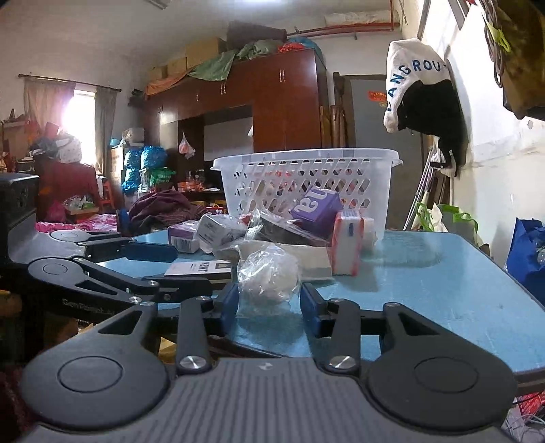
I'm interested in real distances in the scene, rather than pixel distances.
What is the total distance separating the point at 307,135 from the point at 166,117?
2169 millimetres

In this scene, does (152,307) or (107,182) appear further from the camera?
(107,182)

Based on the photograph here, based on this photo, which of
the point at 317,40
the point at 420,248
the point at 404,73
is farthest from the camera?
the point at 317,40

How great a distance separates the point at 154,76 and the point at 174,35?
0.802 m

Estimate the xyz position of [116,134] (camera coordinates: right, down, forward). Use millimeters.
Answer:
(-2432, -1479, 3325)

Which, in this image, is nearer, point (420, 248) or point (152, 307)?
point (152, 307)

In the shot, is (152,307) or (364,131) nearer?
(152,307)

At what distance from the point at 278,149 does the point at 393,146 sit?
1.299m

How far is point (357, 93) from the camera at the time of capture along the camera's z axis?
2.537 meters

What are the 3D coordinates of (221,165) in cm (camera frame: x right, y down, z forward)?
(-7.3, -9.5, 37.8)

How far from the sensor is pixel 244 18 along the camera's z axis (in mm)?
2582

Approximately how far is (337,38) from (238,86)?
1.507 m

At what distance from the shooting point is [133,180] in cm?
317.0

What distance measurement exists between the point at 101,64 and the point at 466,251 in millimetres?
4723

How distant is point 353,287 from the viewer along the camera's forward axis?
0.197 m

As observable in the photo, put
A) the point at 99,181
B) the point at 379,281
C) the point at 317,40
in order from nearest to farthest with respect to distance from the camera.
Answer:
the point at 379,281, the point at 317,40, the point at 99,181

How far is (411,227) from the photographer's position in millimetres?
1763

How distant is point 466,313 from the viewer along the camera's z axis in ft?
0.424

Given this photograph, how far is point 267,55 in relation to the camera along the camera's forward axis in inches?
98.85

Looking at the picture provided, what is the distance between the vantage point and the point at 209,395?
4.5cm

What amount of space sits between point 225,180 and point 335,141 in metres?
2.644

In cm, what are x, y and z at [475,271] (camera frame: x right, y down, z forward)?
(21.4, 4.5, 19.7)

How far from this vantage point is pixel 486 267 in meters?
0.202
